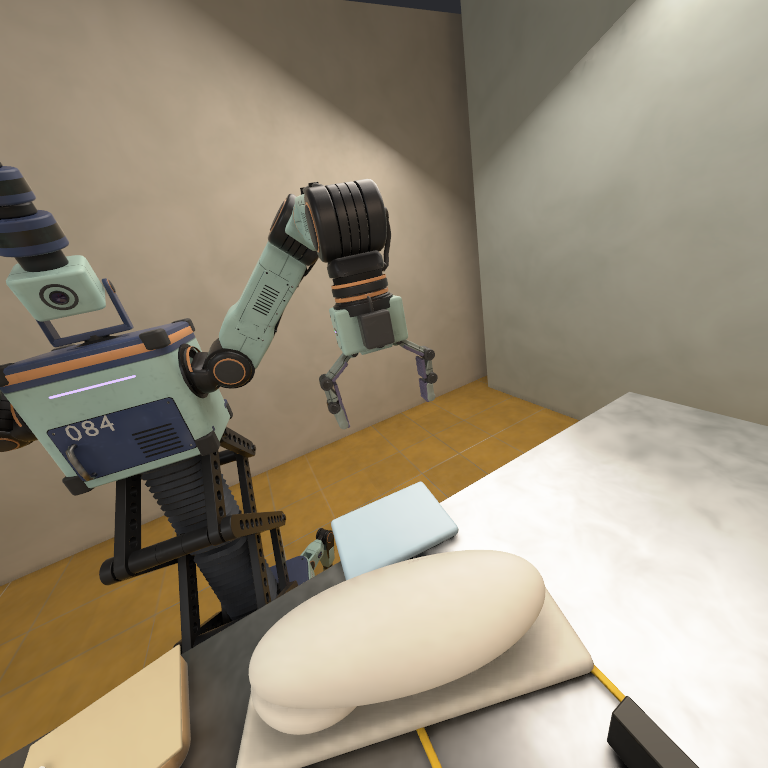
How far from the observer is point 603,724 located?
0.954 feet

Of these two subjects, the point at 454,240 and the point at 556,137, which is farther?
the point at 454,240

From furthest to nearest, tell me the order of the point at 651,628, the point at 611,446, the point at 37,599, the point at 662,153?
the point at 37,599 → the point at 662,153 → the point at 611,446 → the point at 651,628

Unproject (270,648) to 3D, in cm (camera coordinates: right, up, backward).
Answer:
(-11.7, -27.3, -31.0)

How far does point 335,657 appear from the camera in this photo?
0.284m

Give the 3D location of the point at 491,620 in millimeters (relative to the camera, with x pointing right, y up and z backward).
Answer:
(106, -234, -297)

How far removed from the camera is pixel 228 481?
86.22 inches

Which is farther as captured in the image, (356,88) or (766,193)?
(356,88)

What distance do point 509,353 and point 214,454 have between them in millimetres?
2282

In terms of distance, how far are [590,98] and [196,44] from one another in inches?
78.16

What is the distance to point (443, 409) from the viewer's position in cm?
262.1

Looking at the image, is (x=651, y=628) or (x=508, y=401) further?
(x=508, y=401)

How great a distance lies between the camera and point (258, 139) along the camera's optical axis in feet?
5.718

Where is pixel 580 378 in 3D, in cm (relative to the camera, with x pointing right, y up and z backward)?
(130.1, 3.6, -198.9)

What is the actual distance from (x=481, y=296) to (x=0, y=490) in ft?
11.477

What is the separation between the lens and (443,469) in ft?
6.305

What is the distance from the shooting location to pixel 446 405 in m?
2.675

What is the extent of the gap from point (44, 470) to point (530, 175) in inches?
131.05

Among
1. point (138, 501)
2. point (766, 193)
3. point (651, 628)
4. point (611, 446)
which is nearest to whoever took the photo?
point (651, 628)

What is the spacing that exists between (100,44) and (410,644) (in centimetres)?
251.6

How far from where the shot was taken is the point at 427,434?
91.28 inches

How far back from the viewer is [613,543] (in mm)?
446

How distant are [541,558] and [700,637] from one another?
164mm
